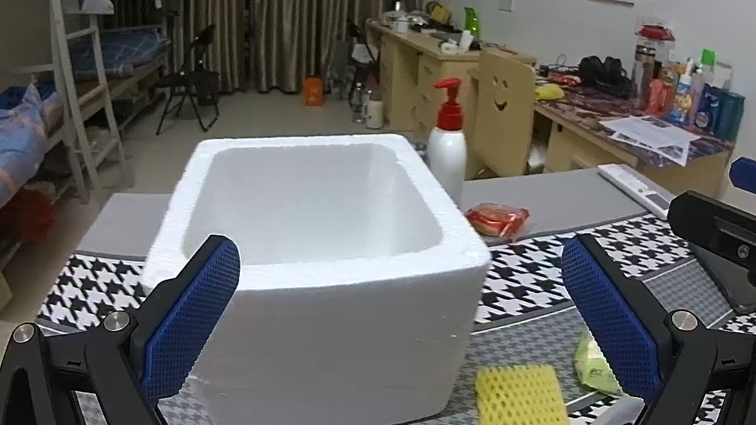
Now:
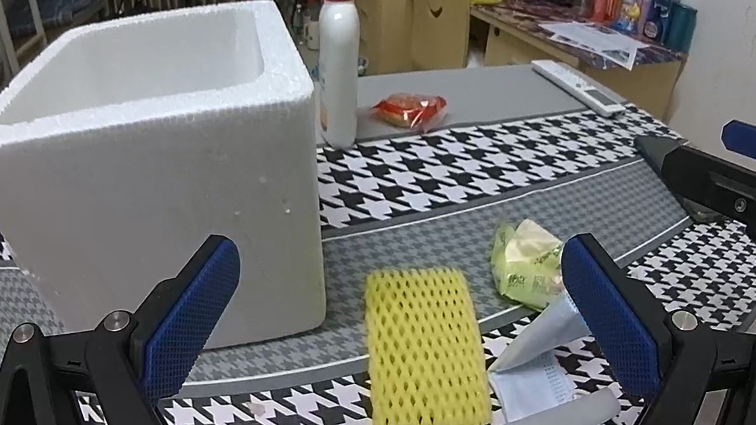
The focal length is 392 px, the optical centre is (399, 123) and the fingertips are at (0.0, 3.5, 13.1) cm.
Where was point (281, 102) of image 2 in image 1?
[470, 267]
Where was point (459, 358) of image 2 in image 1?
out of view
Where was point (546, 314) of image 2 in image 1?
[620, 401]
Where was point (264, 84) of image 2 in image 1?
[451, 248]
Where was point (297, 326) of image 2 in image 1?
[422, 413]
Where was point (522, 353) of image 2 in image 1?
out of view
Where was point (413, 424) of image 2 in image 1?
out of view
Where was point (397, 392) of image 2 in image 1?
out of view
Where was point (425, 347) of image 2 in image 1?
out of view
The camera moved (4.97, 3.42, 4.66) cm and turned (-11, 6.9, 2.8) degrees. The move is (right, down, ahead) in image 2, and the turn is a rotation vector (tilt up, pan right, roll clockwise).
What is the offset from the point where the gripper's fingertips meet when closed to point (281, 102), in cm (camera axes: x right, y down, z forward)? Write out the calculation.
Same point in image 1: (470, 267)
Lens distortion: too large to triangulate
Estimated depth ≈ 11.6 cm
Right of the camera = (x − centre x) × depth / focal length = (281 − 399) × 11.6 / 392 = -3.5 cm
Down from the camera = (y − centre y) × depth / focal length = (102 − 123) × 11.6 / 392 = -0.6 cm
From the fingertips = (right, down, depth) − fingertips = (-3.5, -0.6, 11.6) − (0.0, 3.5, 13.1) = (-3.5, -4.1, -1.5) cm
Is that point where the fingertips would close? no
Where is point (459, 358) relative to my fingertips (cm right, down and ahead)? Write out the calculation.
Same point in image 1: out of view, so can't triangulate
Estimated depth ≈ 16.5 cm
Right of the camera ≈ 3.0 cm
Down from the camera ≈ 11.5 cm
From the fingertips = (right, down, depth) − fingertips = (3.0, 11.5, 16.5) − (0.0, 3.5, 13.1) = (3.0, 8.0, 3.4) cm
Is that point where the fingertips would close? no
